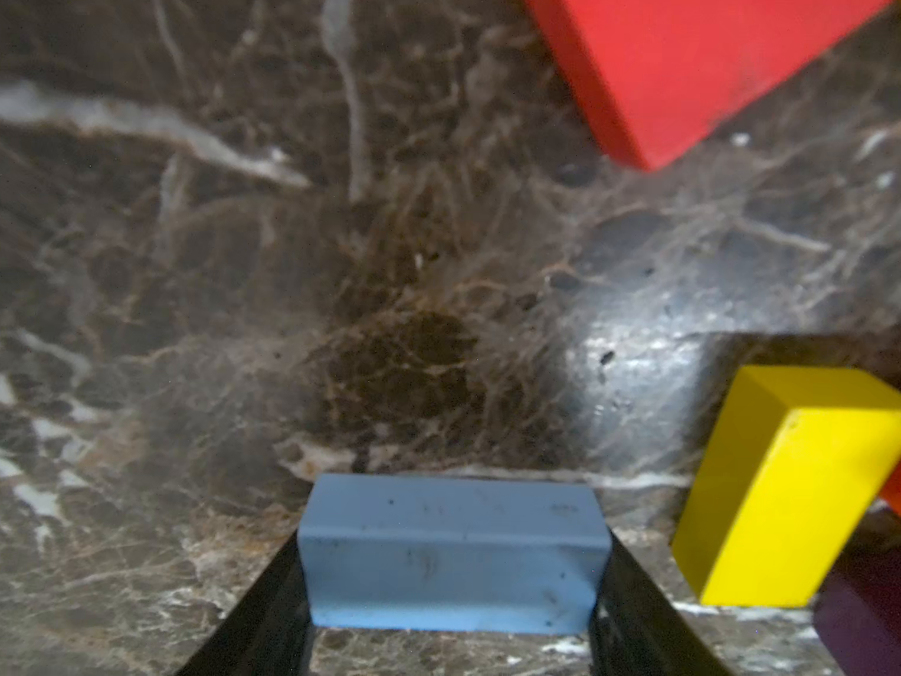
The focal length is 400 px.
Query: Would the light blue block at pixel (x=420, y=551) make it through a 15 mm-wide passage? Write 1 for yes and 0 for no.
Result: 0
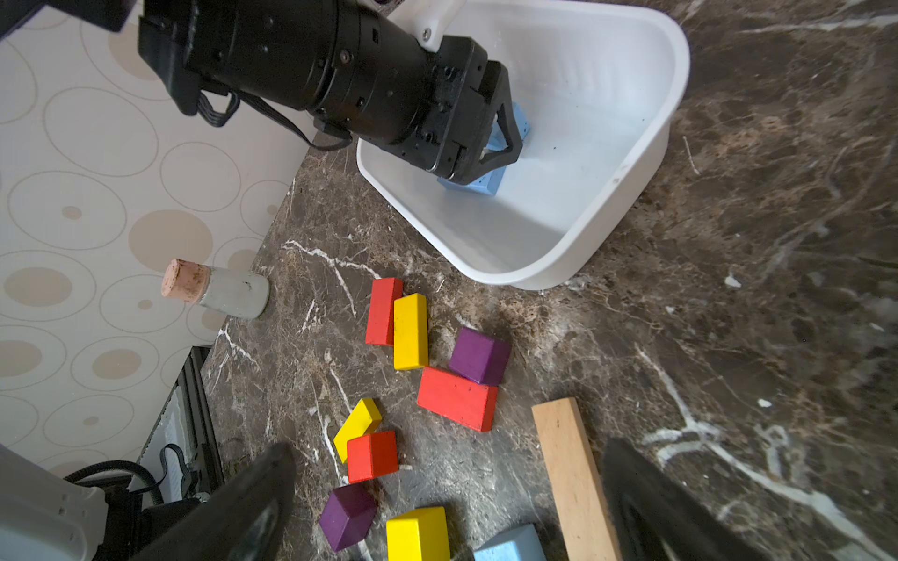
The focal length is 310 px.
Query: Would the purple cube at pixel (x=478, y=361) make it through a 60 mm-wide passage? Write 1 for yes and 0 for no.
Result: 1
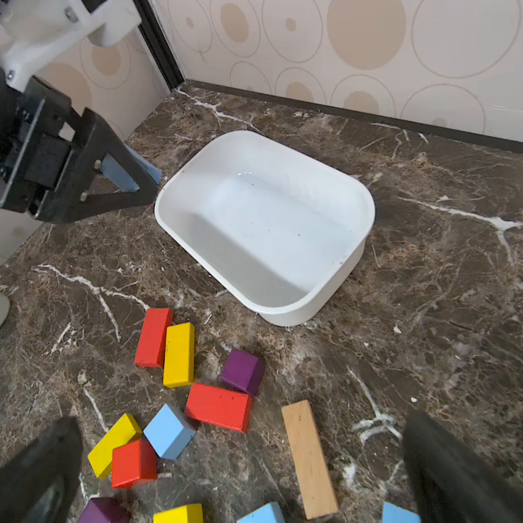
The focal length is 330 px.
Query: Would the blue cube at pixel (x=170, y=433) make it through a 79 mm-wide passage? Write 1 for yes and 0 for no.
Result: 1
